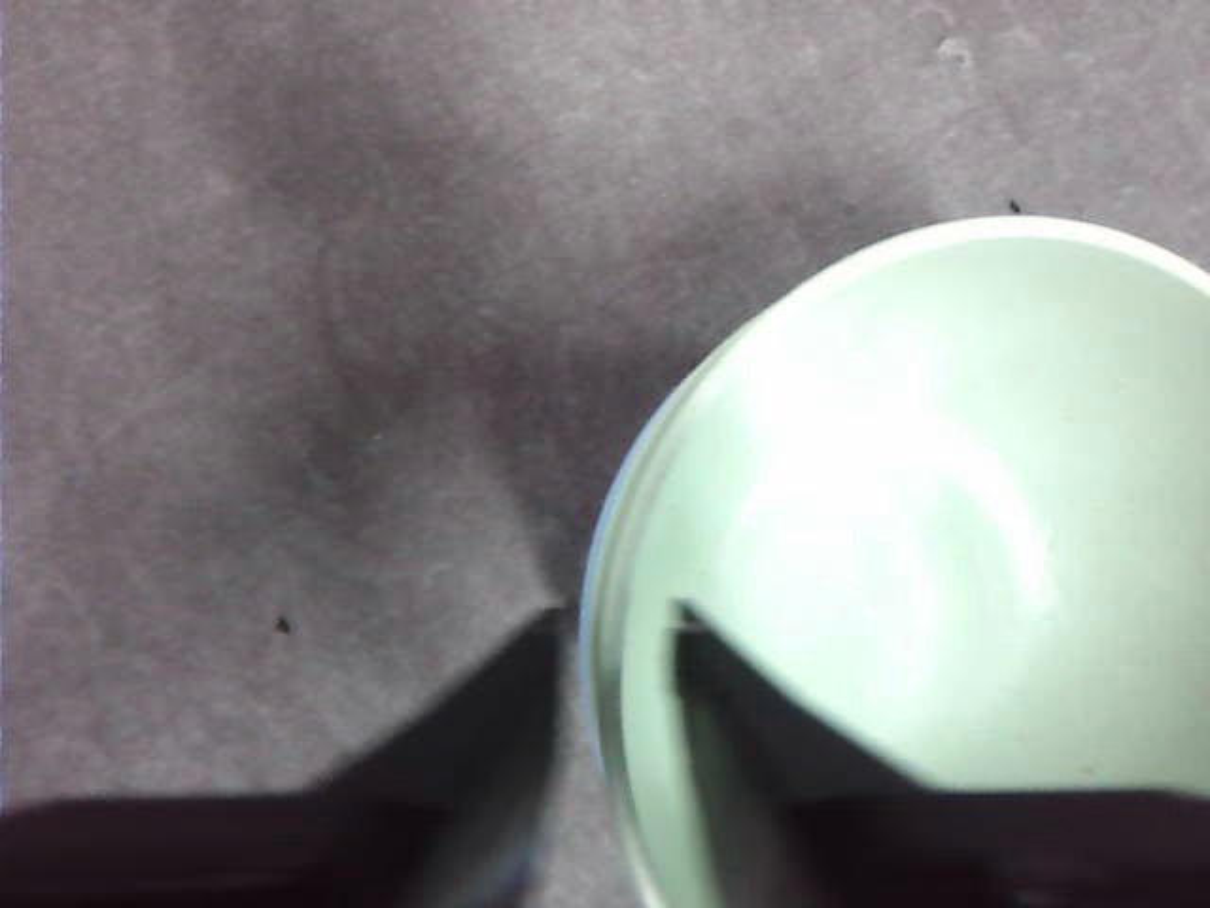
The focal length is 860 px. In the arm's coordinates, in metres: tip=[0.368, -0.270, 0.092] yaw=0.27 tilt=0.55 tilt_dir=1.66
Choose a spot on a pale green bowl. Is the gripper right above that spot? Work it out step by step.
Pale green bowl: at (927, 487)
Where the gripper would land: (618, 628)
Offset right in the picture ≈ 0.082 m
Offset up in the picture ≈ 0.031 m
Picture right, in the arm's axes = (cos(yaw), sin(yaw)) = (cos(0.27), sin(0.27)) = (0.964, 0.267)
Picture up, in the arm's axes = (-sin(yaw), cos(yaw)) = (-0.267, 0.964)
Move = offset right × picture right + offset up × picture up = 0.082 × (0.964, 0.267) + 0.031 × (-0.267, 0.964) = (0.071, 0.052) m
Target = tip + move = (0.368, -0.270) + (0.071, 0.052) = (0.439, -0.218) m
Length of the move = √(0.071² + 0.052²) = 0.088 m
Lined up (within 0.02 m)? 0.088 ≥ 0.02, so no
